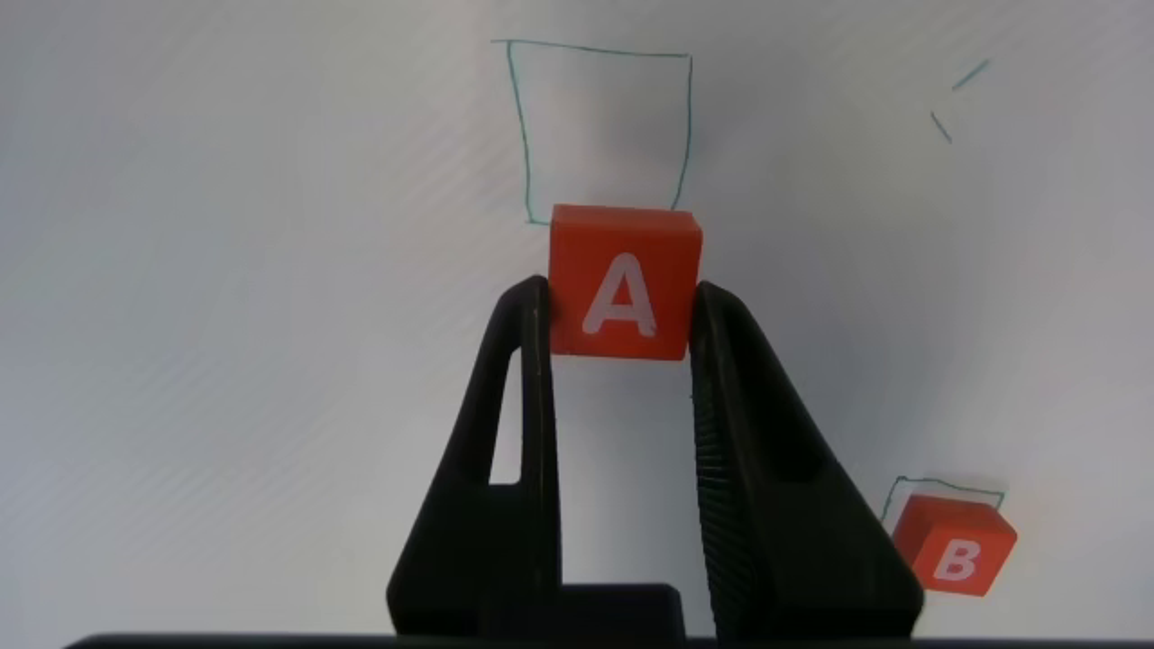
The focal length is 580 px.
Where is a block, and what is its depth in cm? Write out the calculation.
Location: (622, 249)
Endpoints: (619, 355), (628, 207)
Span in the image = sqrt((628 - 619)^2 + (355 - 207)^2) = 148 px
Physical span: about 3.0 cm
Distance = focal length * physical span / span in the image = 580 * 3.0 / 148 = 11.8 cm
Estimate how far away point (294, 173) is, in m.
0.166
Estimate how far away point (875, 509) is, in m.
0.207
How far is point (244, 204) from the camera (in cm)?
17.0
